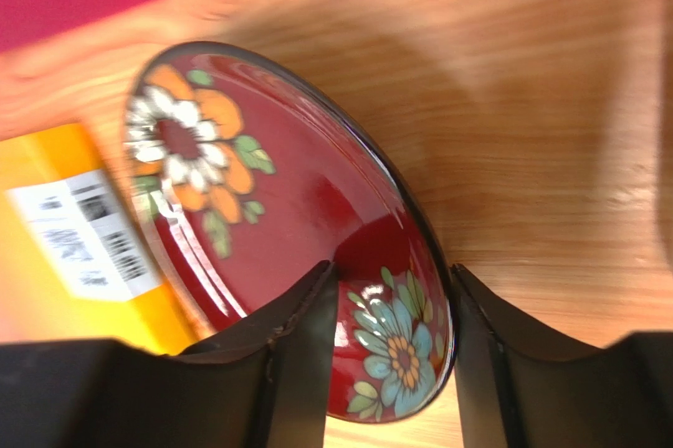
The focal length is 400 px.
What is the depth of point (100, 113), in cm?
18.8
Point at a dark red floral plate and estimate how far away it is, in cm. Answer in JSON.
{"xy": [272, 195], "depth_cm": 14.8}
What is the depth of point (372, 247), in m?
0.133
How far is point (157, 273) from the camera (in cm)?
22.6
